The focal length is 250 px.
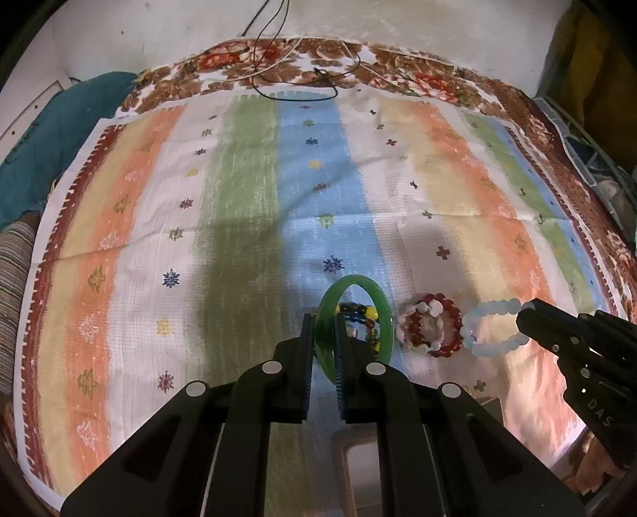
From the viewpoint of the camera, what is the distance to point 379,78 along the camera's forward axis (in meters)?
0.539

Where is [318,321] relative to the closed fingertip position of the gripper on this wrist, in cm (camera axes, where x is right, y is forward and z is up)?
(-0.2, -0.9, 0.5)

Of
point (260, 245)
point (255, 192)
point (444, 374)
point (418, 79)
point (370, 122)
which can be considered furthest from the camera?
point (418, 79)

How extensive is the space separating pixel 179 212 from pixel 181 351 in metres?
0.183

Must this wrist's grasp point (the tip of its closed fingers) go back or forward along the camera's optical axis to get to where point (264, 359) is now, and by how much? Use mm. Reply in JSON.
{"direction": "forward", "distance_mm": 82}

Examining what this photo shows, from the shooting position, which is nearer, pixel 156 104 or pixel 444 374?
pixel 444 374

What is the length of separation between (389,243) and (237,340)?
0.201 meters

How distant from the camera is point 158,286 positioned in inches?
9.20

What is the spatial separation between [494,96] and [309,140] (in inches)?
32.37

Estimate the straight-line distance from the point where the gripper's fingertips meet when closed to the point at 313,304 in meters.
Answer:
0.117

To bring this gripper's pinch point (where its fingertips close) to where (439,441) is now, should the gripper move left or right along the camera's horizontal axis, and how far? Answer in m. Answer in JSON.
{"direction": "right", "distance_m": 0.034}

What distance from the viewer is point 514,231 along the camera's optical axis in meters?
0.327

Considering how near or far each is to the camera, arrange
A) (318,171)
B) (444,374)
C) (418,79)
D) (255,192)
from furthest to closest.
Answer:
(418,79)
(318,171)
(255,192)
(444,374)

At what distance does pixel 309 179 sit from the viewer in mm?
329

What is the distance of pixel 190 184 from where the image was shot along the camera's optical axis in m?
0.309

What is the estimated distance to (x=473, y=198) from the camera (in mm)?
347

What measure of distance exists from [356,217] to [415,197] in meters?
0.102

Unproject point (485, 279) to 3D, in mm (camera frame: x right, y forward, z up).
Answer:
(217, 275, -23)

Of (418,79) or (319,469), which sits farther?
(418,79)

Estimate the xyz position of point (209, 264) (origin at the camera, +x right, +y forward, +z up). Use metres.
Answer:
(-0.128, 0.255, -0.002)

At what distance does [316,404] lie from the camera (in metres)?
0.197

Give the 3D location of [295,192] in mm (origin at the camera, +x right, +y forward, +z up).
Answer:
(-36, 316, 94)

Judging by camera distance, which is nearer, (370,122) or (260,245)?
(260,245)

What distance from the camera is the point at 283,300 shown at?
9.68 inches

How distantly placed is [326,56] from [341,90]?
0.222 metres

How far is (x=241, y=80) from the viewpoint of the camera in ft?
1.587

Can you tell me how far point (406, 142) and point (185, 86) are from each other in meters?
0.598
